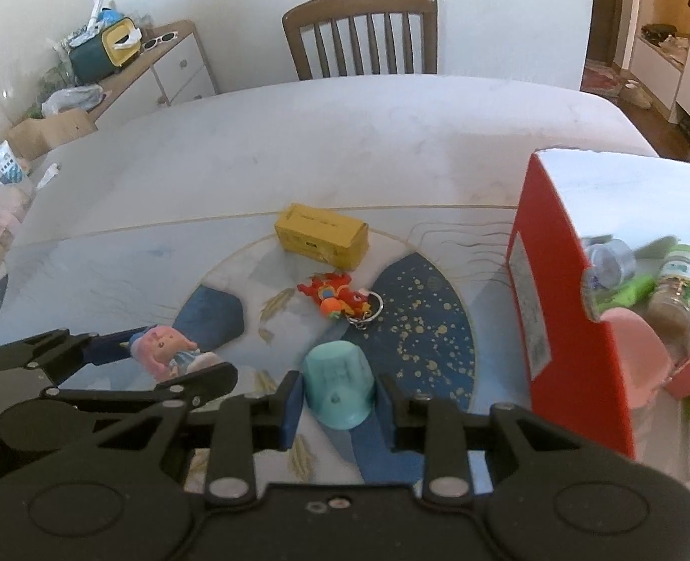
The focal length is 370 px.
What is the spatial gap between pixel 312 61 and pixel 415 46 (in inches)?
13.02

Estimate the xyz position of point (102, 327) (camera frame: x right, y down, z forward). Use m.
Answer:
(-0.244, 0.045, 0.318)

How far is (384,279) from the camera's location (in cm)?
30.2

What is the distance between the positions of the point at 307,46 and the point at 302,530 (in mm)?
1226

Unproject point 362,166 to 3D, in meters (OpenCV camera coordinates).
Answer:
(0.019, -0.123, 0.392)

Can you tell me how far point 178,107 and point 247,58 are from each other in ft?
2.21

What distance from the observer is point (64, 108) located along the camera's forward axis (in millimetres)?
610

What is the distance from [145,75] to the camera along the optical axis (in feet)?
2.58

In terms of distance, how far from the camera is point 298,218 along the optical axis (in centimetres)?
31.1

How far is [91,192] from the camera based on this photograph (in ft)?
1.56

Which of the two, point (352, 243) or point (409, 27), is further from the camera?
point (409, 27)

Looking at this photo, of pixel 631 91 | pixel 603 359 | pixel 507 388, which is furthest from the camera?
pixel 631 91

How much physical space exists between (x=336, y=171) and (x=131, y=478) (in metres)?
0.38

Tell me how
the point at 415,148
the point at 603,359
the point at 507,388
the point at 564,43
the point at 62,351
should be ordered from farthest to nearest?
the point at 564,43, the point at 415,148, the point at 507,388, the point at 62,351, the point at 603,359

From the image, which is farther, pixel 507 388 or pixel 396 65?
pixel 396 65

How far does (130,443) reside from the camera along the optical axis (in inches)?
2.79

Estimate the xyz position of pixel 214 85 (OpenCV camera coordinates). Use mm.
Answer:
(-468, -712, 1169)

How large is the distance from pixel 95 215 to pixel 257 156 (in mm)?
248

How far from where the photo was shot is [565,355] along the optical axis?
0.580ft

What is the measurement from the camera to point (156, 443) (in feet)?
0.22

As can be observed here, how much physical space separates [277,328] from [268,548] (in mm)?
252

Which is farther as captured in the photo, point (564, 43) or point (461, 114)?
point (564, 43)

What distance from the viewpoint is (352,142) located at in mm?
420
